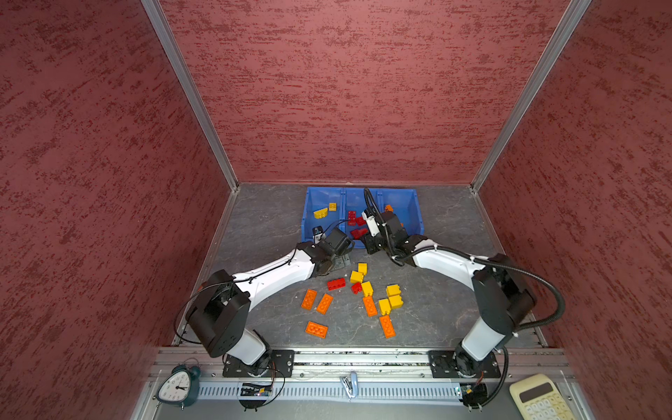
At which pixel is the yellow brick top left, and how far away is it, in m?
(318, 214), 1.095 m
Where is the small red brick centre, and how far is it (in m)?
(357, 287), 0.888 m
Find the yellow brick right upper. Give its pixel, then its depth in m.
(392, 290), 0.887 m
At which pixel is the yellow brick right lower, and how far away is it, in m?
(396, 301), 0.855 m
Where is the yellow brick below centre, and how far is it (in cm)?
(368, 290), 88.6 cm
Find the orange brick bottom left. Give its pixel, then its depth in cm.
(312, 328), 81.4 cm
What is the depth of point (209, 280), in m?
0.462
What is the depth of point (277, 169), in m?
1.215
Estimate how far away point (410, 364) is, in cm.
77.2
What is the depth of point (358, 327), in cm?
83.0
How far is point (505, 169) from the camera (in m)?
1.064
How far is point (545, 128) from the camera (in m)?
0.852
